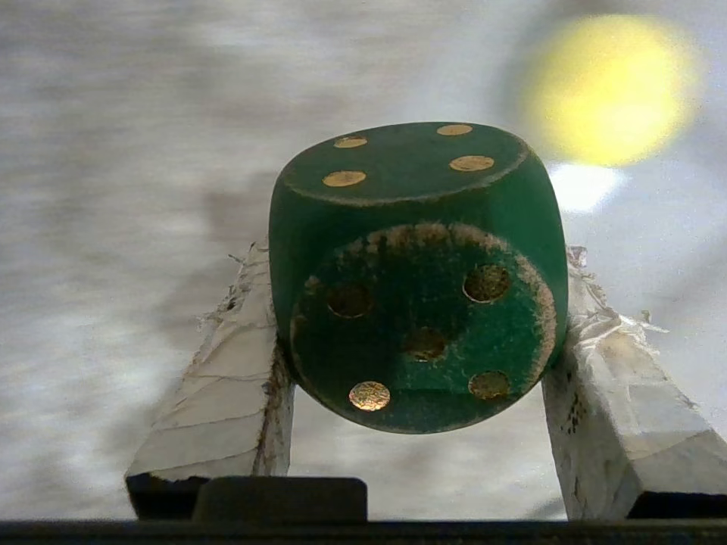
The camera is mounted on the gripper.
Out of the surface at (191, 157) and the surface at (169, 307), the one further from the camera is the surface at (169, 307).
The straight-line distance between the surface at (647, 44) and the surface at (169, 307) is 296 millimetres.
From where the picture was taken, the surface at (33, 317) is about 270 millimetres away.
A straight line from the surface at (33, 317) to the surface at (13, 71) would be 128 millimetres long.
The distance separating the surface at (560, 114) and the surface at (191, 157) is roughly 195 millimetres.
